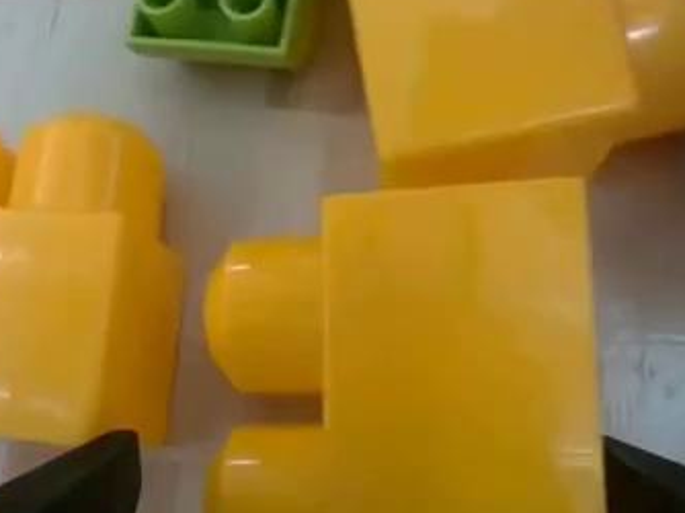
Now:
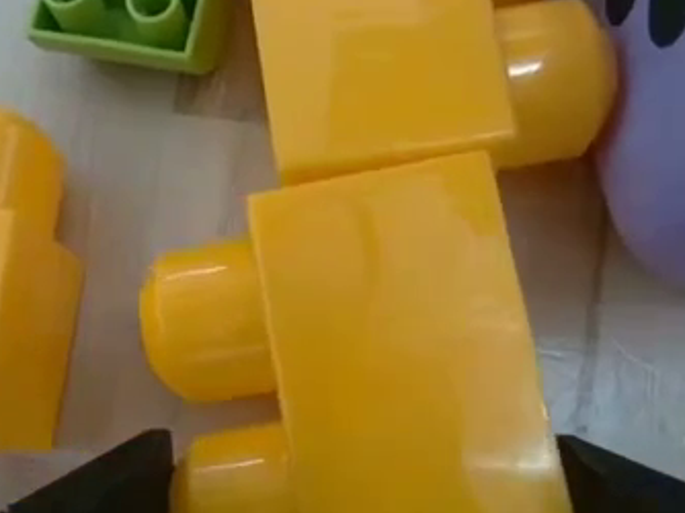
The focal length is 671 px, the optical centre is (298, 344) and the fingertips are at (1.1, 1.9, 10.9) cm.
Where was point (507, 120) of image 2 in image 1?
[625, 90]
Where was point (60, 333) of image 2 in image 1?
[167, 332]
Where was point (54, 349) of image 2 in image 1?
[162, 349]
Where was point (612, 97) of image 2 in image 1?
out of view
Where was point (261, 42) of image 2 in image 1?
[358, 34]
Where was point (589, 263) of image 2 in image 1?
out of view
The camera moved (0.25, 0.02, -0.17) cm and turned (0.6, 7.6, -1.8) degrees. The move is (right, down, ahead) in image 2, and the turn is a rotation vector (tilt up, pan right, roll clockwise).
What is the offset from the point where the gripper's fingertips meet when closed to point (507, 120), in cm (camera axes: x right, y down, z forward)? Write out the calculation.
Match in image 1: (625, 90)
Lens distortion: small
With the camera's turn undone = (625, 90) rotated by (-0.6, -7.6, 1.8) degrees = (527, 120)
Parallax in x = 527 - 507 = 20 px
Pixels from centre = 527 - 298 = 229 px
Depth = (focal length * move right - pixels from centre * move ahead) / parallax = (671 * 0.25 - 229 * (-0.17)) / 20 = (167.75 - (-38.93)) / 20 = 206.68 / 20 = 10.3 cm
Right of the camera = (x - centre x) * depth / focal length = (507 - 298) * 10.3 / 671 = 3.2 cm
Down from the camera = (y - centre y) * depth / focal length = (120 - 344) * 10.3 / 671 = -3.4 cm
Offset = (right, down, depth) - fingertips = (3.2, -3.4, 10.3) - (1.1, 1.9, 10.9) = (2.1, -5.3, -0.6) cm
If I closed now, would that point be between the fingertips? no
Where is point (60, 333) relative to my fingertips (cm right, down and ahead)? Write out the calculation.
Match in image 1: (167, 332)
Lens distortion: small
With the camera's turn undone = (167, 332) rotated by (-0.6, -7.6, 1.8) degrees = (72, 333)
Parallax in x = 72 - 60 = 12 px
Pixels from centre = 72 - 298 = -226 px
Depth = (focal length * move right - pixels from centre * move ahead) / parallax = (671 * 0.25 - (-226) * (-0.17)) / 12 = (167.75 - 38.42) / 12 = 129.33 / 12 = 10.8 cm
Right of the camera = (x - centre x) * depth / focal length = (60 - 298) * 10.8 / 671 = -3.8 cm
Down from the camera = (y - centre y) * depth / focal length = (333 - 344) * 10.8 / 671 = -0.2 cm
Offset = (right, down, depth) - fingertips = (-3.8, -0.2, 10.8) - (1.1, 1.9, 10.9) = (-4.9, -2.1, -0.1) cm
If I closed now, would that point be between the fingertips? no
